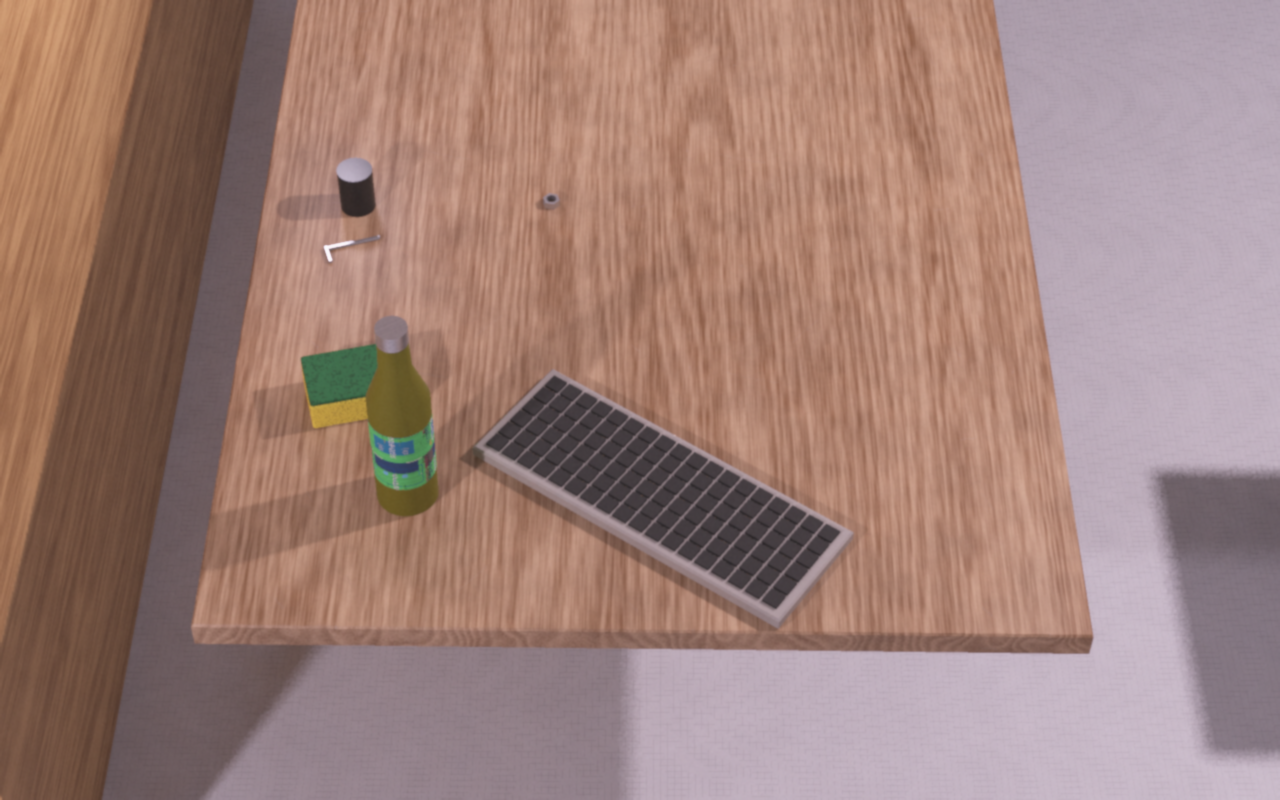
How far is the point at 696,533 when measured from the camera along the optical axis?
7.004ft

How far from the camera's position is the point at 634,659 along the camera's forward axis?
2.869 metres

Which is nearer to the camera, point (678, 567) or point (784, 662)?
point (678, 567)

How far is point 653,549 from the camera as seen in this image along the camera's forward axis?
6.977 ft

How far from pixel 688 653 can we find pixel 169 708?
654mm

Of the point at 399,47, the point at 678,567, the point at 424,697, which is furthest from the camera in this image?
the point at 424,697

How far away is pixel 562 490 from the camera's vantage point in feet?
7.125

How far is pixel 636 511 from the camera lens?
2.156m

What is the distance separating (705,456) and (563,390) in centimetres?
16.3

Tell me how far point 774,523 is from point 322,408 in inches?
18.06

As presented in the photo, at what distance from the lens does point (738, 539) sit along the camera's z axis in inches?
83.88

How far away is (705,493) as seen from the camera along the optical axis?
2171 mm

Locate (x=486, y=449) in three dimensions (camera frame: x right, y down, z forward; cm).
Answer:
(-15.0, 4.8, 220.5)

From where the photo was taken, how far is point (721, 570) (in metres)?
2.106

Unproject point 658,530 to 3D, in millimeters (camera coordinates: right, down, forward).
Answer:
(18, 124, 2137)

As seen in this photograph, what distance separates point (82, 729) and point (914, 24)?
1277 mm

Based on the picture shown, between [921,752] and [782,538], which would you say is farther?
[921,752]
